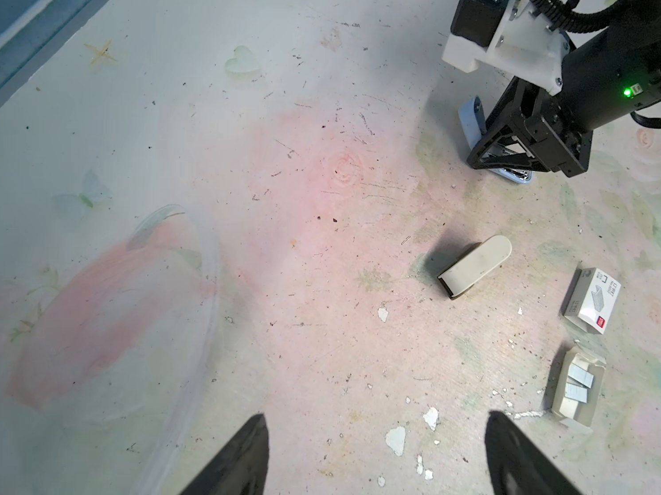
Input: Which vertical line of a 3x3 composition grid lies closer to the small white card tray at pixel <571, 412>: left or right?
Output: right
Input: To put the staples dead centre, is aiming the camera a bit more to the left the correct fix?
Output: no
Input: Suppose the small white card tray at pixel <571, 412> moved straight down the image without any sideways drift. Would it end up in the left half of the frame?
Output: no
